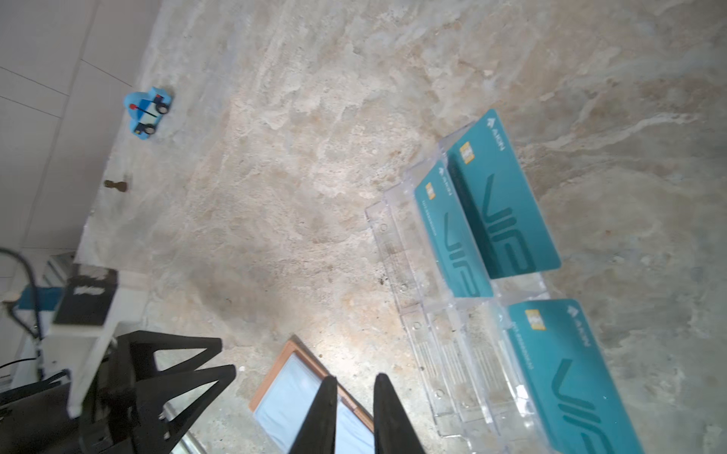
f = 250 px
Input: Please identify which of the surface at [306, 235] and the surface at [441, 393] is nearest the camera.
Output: surface at [441, 393]
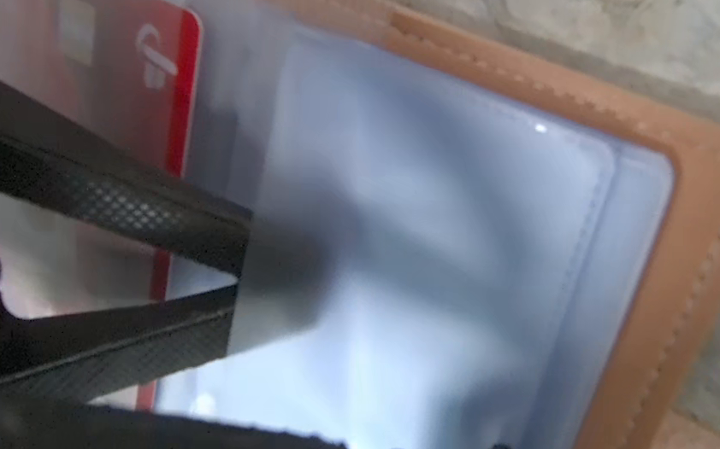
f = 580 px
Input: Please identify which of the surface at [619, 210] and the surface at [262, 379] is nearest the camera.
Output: surface at [619, 210]
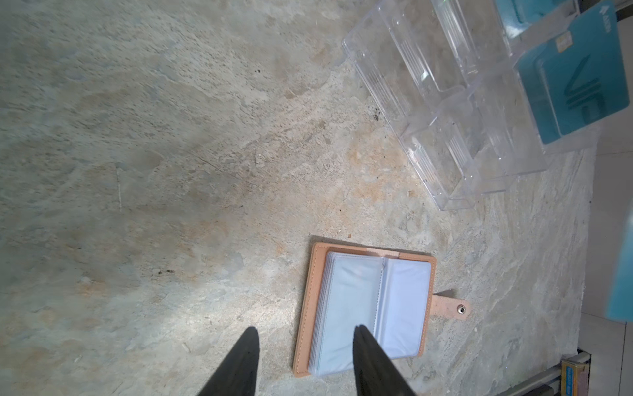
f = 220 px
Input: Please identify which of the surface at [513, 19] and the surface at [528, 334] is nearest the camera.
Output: surface at [513, 19]
